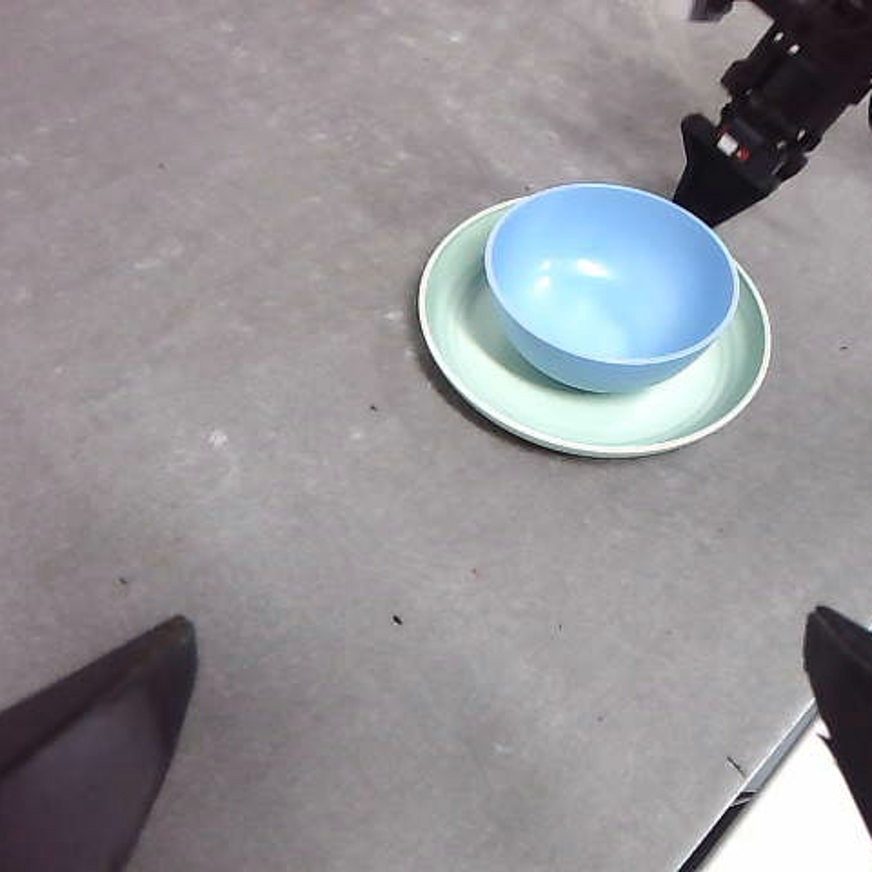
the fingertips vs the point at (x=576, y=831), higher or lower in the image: Higher.
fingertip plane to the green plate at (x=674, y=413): 32.8 cm.
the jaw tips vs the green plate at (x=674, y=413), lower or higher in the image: Lower.
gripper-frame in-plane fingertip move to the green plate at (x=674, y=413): 9.4 cm to the right / 7.7 cm down.
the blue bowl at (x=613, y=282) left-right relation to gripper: Right.
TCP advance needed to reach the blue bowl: 39.8 cm.
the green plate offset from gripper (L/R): 9.4 cm to the right.
